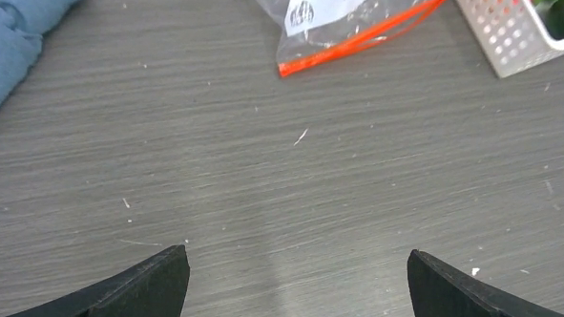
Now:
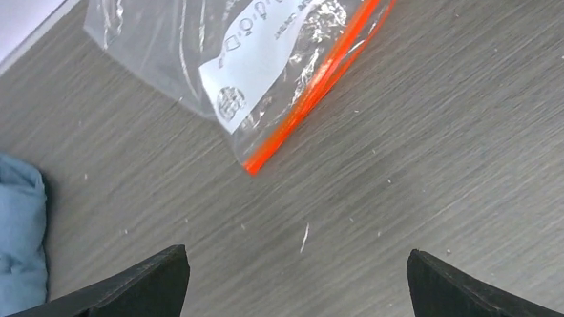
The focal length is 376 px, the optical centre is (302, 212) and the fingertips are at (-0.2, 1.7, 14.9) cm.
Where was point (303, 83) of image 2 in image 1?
[345, 37]
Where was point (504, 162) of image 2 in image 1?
[440, 147]
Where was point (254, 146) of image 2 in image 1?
[298, 55]
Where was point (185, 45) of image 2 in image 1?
out of view
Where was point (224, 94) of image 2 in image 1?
[302, 5]
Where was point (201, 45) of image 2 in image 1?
out of view
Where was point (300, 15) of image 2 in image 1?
out of view
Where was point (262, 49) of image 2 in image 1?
out of view
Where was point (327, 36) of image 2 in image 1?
[371, 19]
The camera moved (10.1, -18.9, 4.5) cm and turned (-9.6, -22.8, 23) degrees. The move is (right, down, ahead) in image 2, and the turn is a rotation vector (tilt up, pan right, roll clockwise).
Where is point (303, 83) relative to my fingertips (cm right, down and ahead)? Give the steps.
Same point in image 1: (345, 37)
Lens distortion: small
With the camera's turn undone = (345, 37) rotated by (9.6, 22.8, -23) degrees = (415, -106)
Shift in y = -106 - 83 = -189 px
Pixels from centre = -106 - 212 = -318 px
Depth = (focal length * move down - pixels from centre * move ahead) / shift = (376 * (-18.9) - (-318) * 4.5) / (-189) = (-7106.4 - (-1431)) / (-189) = -5675.4 / (-189) = 30.0 cm
Right of the camera = (x - centre x) * depth / focal length = (303 - 302) * 30.0 / 376 = 0.1 cm
Down from the camera = (y - centre y) * depth / focal length = (83 - 212) * 30.0 / 376 = -10.3 cm
From the fingertips = (right, down, depth) - fingertips = (0.1, -10.3, 30.0) - (-0.2, 1.7, 14.9) = (0.3, -12.0, 15.1) cm
If I closed now, would that point be between the fingertips? no
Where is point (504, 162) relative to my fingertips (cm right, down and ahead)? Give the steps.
Same point in image 1: (440, 147)
Lens distortion: small
With the camera's turn undone = (440, 147) rotated by (9.6, 22.8, -23) degrees = (595, -50)
Shift in y = -50 - 162 = -212 px
Pixels from centre = -50 - 212 = -262 px
Depth = (focal length * move down - pixels from centre * move ahead) / shift = (376 * (-18.9) - (-262) * 4.5) / (-212) = (-7106.4 - (-1179)) / (-212) = -5927.4 / (-212) = 28.0 cm
Right of the camera ≈ 15.2 cm
Down from the camera ≈ -3.8 cm
From the fingertips = (right, down, depth) - fingertips = (15.2, -3.8, 28.0) - (-0.2, 1.7, 14.9) = (15.4, -5.5, 13.1) cm
If I closed now, would that point be between the fingertips? no
